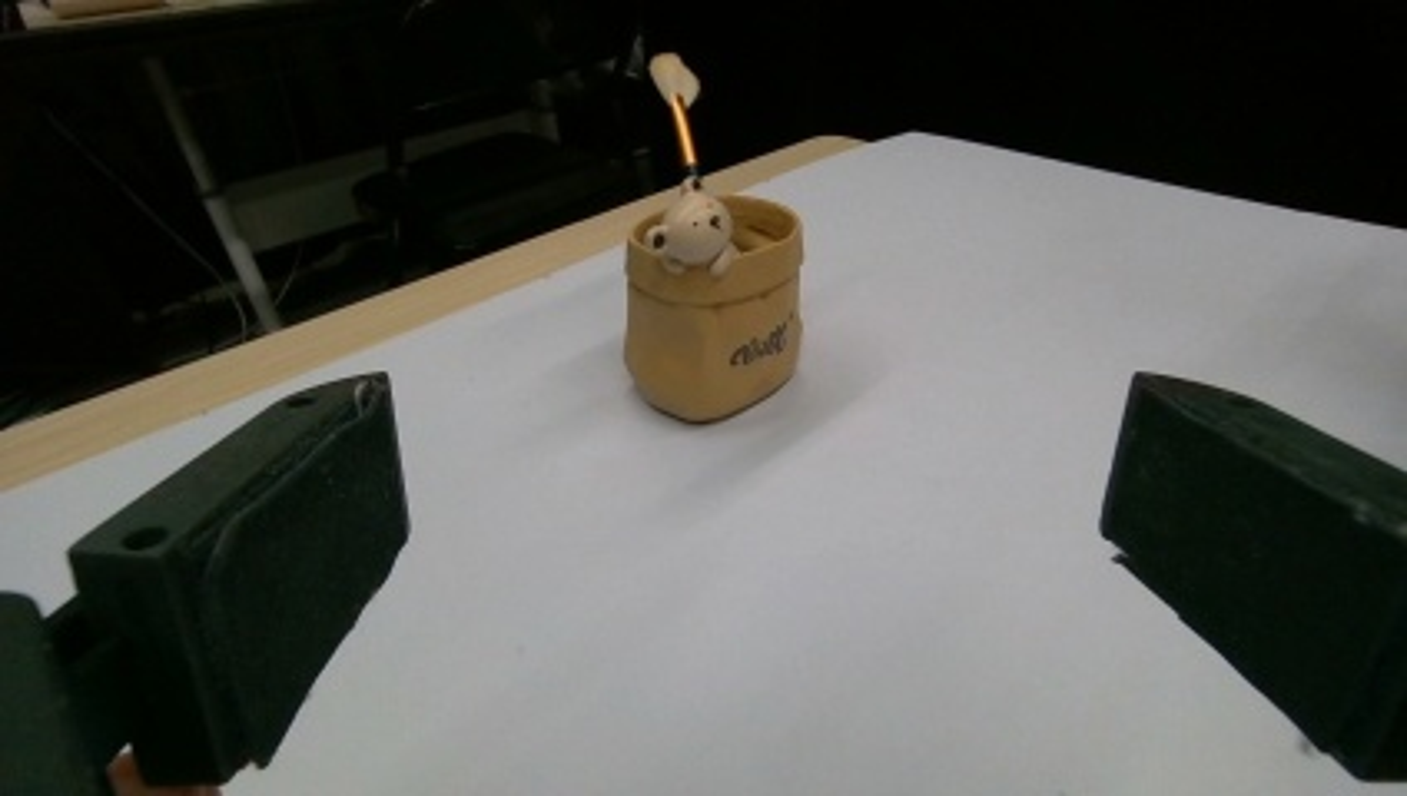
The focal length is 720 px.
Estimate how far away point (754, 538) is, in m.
0.269
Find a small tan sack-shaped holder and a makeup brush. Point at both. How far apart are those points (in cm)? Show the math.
Small tan sack-shaped holder: at (711, 323), depth ≈ 29.6 cm
Makeup brush: at (675, 81), depth ≈ 33.6 cm
Offset in the image plane ≈ 11.9 cm
Depth offset = 33.6 - 29.6 = 4.0 cm
Straight-line distance = √(offset in the image plane² + depth offset²) = √(11.9² + 4.0²) = 12.6 cm
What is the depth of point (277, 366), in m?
0.423
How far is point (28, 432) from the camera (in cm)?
37.2
